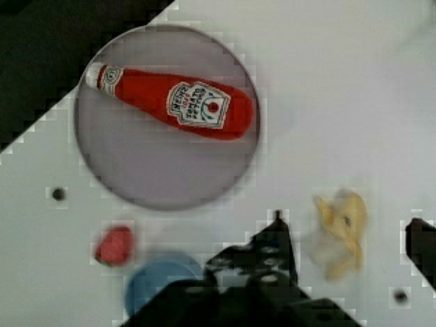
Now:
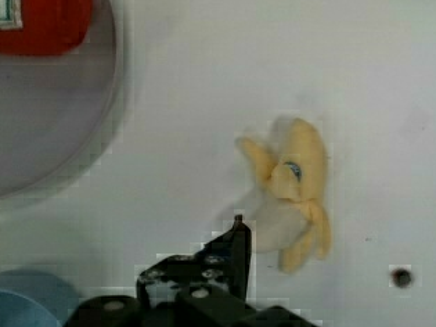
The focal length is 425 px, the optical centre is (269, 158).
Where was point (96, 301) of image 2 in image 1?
on the gripper
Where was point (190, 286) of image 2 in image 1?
on the gripper
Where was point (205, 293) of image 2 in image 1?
on the gripper
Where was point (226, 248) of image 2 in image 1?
on the gripper
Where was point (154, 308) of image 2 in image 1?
on the gripper
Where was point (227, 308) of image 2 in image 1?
on the gripper
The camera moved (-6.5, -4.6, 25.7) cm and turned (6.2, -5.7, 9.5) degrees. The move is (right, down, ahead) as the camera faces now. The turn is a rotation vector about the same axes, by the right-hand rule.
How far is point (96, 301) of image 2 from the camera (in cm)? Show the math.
In image 1: it moves with the camera, so can't triangulate
Estimated depth: about 9.8 cm
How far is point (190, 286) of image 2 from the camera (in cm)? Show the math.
In image 1: it moves with the camera, so can't triangulate
Estimated depth: about 10.9 cm
